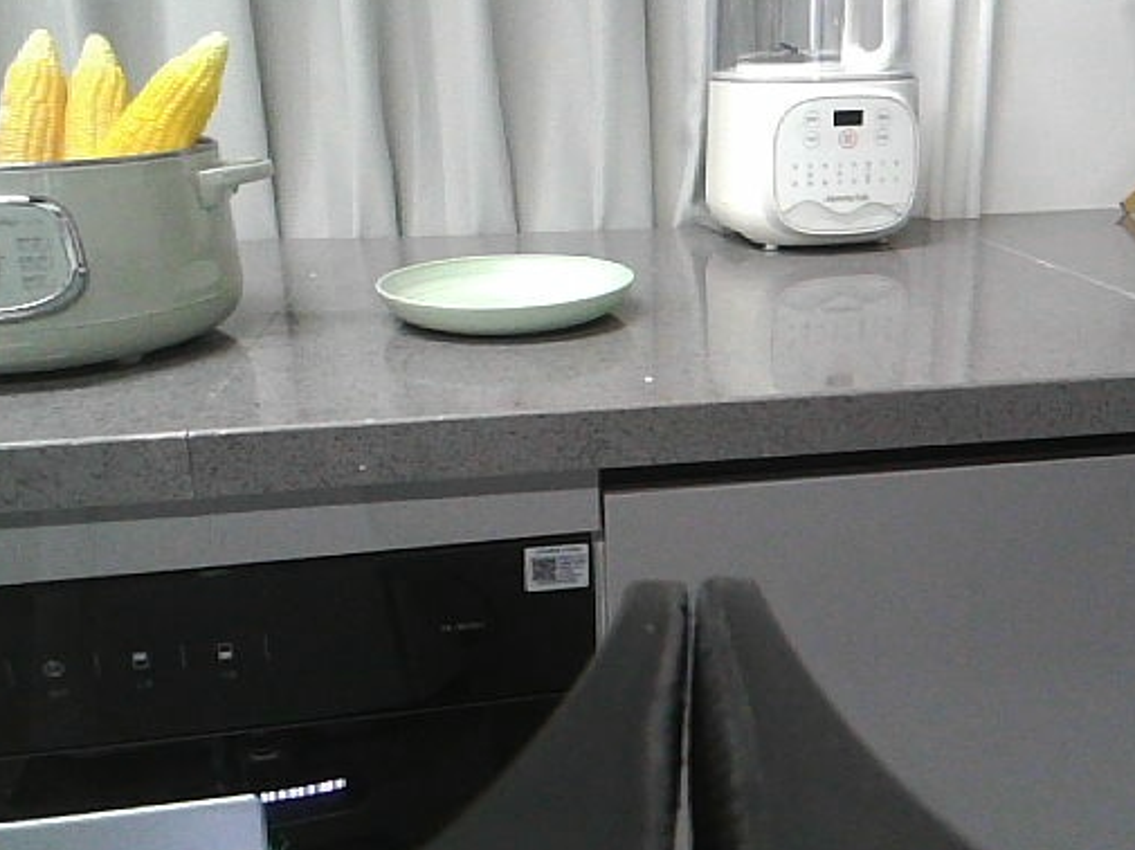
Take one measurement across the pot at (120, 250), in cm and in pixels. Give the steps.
Real size ~ 12.3 cm
Opposite edges: (110, 160), (134, 359)
Apparent size = sqrt((134 - 110)**2 + (359 - 160)**2) = 200 px
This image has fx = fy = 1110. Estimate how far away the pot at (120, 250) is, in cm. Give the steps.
Distance from the camera = focal length * real size / apparent size = 1110 * 12.3 / 200 = 68.3 cm
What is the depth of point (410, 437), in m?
0.63
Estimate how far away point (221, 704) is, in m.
0.67
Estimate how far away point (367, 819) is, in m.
0.71
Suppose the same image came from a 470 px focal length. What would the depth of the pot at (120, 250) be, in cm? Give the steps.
Distance from the camera = focal length * real size / apparent size = 470 * 12.3 / 200 = 28.9 cm
